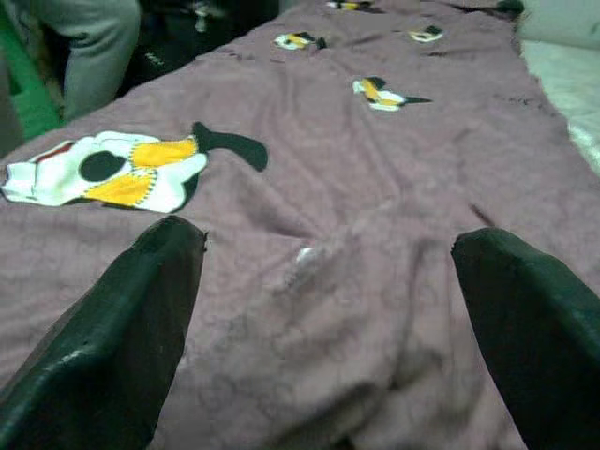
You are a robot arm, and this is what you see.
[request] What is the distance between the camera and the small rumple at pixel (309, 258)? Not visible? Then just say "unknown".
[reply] 18.3 cm
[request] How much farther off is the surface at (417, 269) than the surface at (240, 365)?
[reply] 3.5 cm
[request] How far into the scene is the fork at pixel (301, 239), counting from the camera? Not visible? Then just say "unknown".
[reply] unknown
